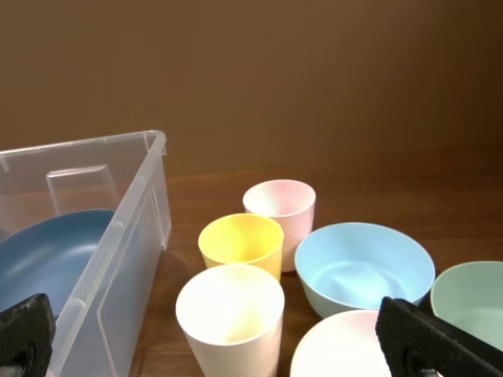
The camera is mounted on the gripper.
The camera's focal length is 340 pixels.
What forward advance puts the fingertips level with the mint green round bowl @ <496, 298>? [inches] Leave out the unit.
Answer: 6
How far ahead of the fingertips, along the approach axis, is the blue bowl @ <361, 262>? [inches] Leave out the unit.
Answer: 9
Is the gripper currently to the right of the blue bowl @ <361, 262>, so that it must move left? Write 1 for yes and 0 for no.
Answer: 0
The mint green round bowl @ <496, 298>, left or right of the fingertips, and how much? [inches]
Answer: right 9
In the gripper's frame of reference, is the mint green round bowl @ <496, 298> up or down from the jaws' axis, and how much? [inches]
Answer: down 5
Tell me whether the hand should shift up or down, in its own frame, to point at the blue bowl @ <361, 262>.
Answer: down
